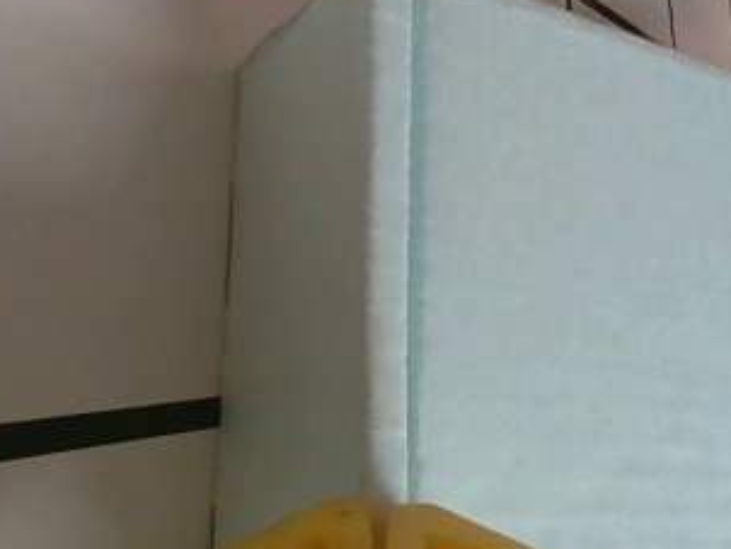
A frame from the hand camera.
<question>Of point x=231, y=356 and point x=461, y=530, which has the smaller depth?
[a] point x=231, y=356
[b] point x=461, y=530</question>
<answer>[b]</answer>
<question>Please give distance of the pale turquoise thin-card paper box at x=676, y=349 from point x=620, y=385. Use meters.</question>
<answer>0.012 m.</answer>
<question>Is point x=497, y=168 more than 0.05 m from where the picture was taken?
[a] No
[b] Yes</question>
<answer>[b]</answer>
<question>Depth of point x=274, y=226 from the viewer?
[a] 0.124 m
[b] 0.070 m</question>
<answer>[a]</answer>
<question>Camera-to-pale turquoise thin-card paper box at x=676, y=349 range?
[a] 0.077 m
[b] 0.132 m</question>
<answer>[b]</answer>
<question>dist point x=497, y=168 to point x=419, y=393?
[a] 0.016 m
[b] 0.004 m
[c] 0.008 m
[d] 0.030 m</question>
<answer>[d]</answer>
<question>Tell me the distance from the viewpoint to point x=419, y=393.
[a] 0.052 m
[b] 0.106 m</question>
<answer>[b]</answer>
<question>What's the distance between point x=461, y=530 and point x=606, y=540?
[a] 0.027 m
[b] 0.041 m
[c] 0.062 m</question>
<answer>[b]</answer>
